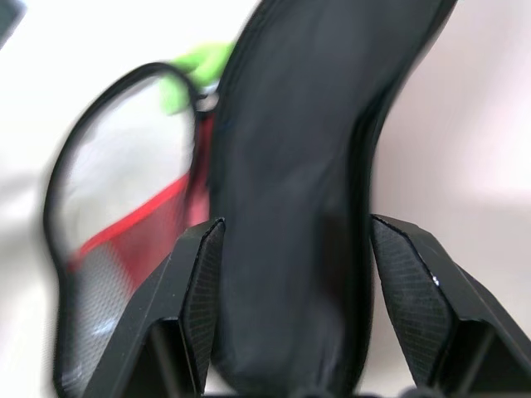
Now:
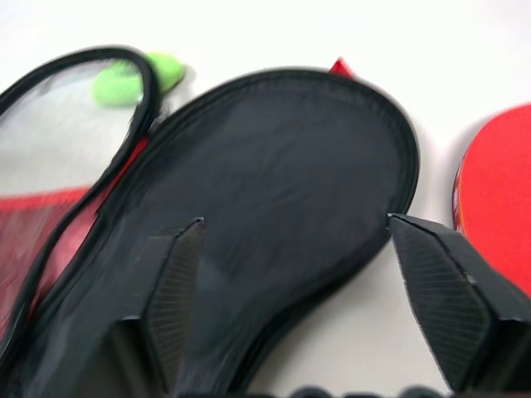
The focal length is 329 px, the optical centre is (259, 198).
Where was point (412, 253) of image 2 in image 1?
on the gripper
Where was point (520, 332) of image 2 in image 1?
on the gripper
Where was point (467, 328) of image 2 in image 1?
on the gripper
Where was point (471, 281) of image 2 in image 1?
on the gripper
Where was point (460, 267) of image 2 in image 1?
on the gripper
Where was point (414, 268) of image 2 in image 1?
on the gripper
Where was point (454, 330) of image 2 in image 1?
on the gripper
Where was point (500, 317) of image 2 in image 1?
on the gripper
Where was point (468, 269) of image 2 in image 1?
on the gripper
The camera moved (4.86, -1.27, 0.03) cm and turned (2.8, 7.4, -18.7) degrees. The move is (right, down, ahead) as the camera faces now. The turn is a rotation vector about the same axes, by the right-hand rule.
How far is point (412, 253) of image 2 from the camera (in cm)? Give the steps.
Same point in image 1: it moves with the camera, so can't triangulate
Depth by eye: about 8.9 cm
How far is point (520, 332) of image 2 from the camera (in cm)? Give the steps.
Same point in image 1: it moves with the camera, so can't triangulate
Depth by eye: about 5.7 cm
